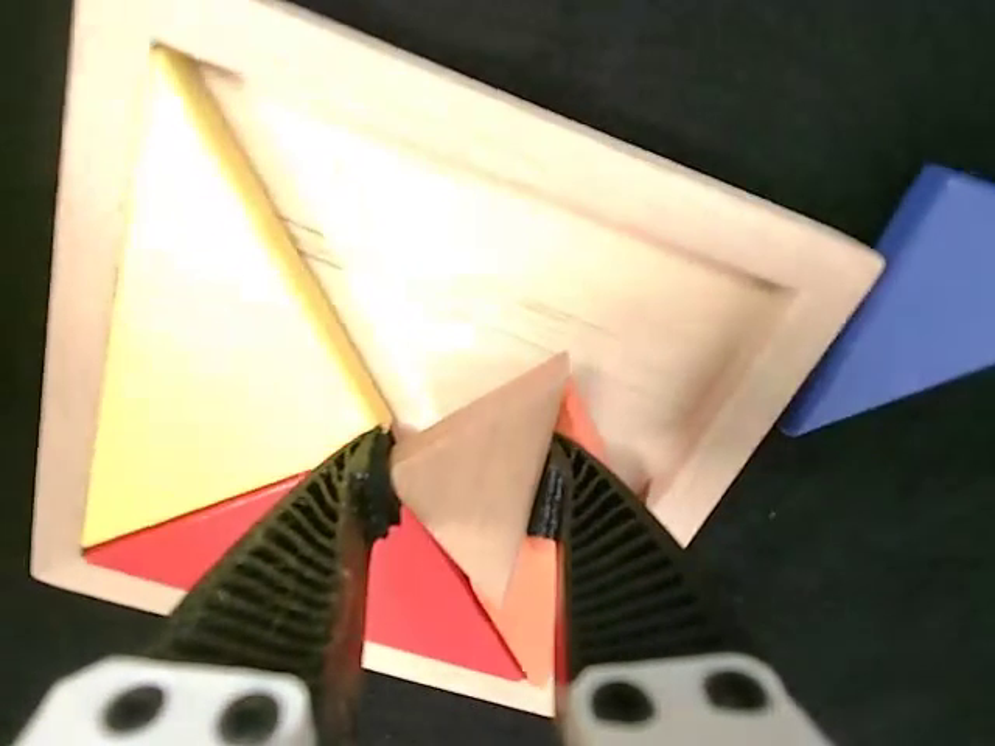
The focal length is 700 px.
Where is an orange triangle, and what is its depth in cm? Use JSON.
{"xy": [468, 473], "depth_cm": 11.7}
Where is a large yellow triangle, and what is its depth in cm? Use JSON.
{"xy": [237, 381], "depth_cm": 12.5}
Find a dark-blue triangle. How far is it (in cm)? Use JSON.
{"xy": [921, 333], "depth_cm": 11.3}
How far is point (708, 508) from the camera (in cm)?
13.6
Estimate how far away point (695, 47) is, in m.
0.102
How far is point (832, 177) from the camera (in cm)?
11.0
